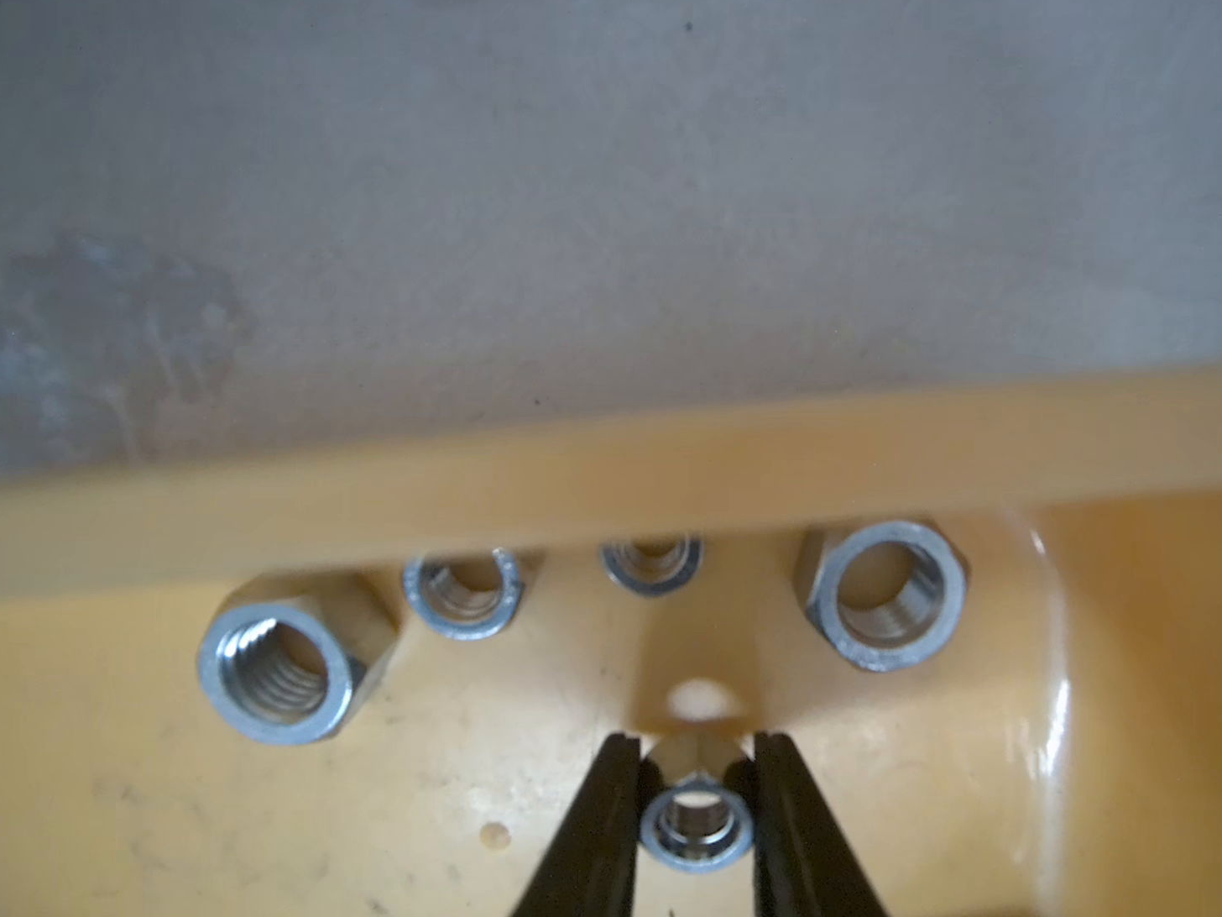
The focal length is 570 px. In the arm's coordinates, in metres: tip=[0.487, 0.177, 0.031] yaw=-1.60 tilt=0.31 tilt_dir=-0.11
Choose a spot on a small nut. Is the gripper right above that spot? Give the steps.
Small nut: pixel (698, 825)
Where the gripper would land: (700, 771)
Gap right in the picture ≈ -0.001 m
Gap up in the picture ≈ -0.005 m
Picture right, in the arm's axes = (cos(yaw), sin(yaw)) = (cos(-1.60), sin(-1.60)) = (-0.029, -1.000)
Picture up, in the arm's axes = (-sin(yaw), cos(yaw)) = (1.000, -0.029)
Move = gap right × picture right + gap up × picture up = -0.001 × (-0.029, -1.000) + (-0.005) × (1.000, -0.029) = (-0.005, 0.001) m
Target = tip + move = (0.487, 0.177) + (-0.005, 0.001) = (0.482, 0.178) m
Distance to move = √((-0.005)² + 0.001²) = 0.005 m
Lined up (within 0.02 m)? 0.005 < 0.02, so yes
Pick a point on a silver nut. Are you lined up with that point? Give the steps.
Silver nut: pixel (888, 636)
Where the gripper would land: (700, 771)
Gap right in the picture ≈ 0.030 m
Gap up in the picture ≈ 0.022 m
Picture right, in the arm's axes = (cos(yaw), sin(yaw)) = (cos(-1.60), sin(-1.60)) = (-0.029, -1.000)
Picture up, in the arm's axes = (-sin(yaw), cos(yaw)) = (1.000, -0.029)
Move = gap right × picture right + gap up × picture up = 0.030 × (-0.029, -1.000) + 0.022 × (1.000, -0.029) = (0.021, -0.031) m
Target = tip + move = (0.487, 0.177) + (0.021, -0.031) = (0.508, 0.146) m
Distance to move = √(0.021² + (-0.031)²) = 0.037 m
Lined up (within 0.02 m)? 0.037 ≥ 0.02, so no
